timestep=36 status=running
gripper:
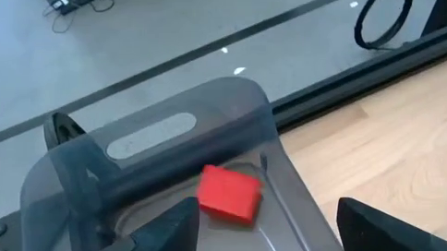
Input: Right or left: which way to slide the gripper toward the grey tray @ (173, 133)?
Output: Left.
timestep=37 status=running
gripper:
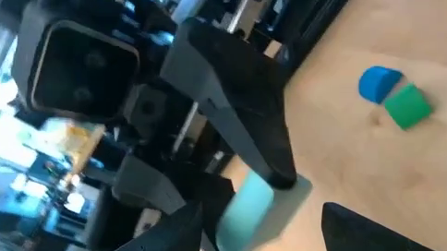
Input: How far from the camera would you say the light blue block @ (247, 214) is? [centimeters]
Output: 10.0 cm.
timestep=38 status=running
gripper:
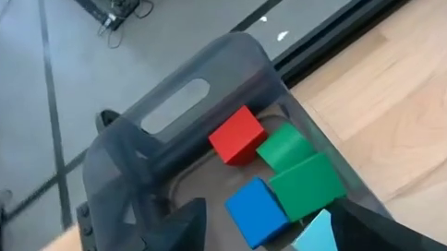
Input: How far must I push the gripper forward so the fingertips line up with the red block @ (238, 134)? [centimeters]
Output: 12.1 cm.
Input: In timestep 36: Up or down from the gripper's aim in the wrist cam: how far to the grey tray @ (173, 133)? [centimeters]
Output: Up: 0.8 cm.
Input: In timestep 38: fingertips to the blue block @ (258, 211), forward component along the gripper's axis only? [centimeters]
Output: 7.3 cm.
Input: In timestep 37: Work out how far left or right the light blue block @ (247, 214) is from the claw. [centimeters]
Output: Left: 0.8 cm.
